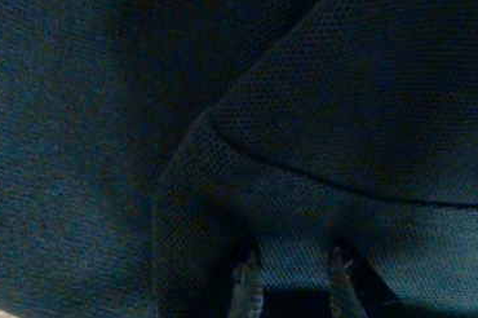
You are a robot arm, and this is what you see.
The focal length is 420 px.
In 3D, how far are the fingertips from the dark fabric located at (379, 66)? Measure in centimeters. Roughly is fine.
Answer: 5 cm
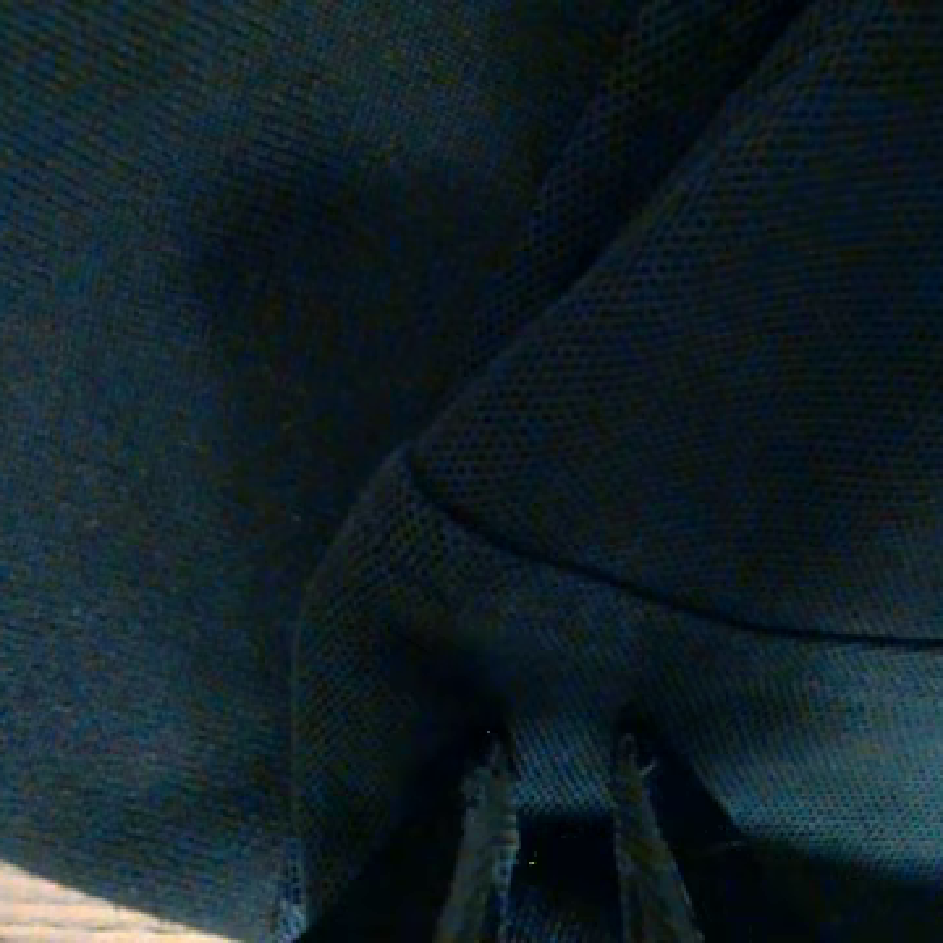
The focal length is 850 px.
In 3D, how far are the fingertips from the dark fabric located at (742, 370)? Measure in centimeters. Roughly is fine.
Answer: 5 cm
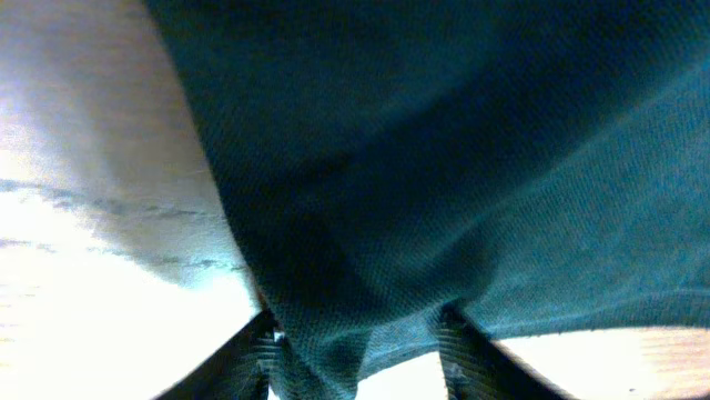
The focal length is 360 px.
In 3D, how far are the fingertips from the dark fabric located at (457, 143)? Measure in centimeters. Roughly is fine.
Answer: 6 cm
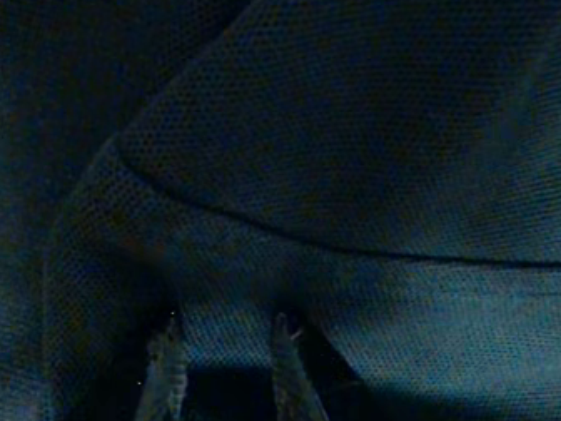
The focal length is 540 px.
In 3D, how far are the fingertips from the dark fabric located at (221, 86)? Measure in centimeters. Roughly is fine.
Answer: 4 cm
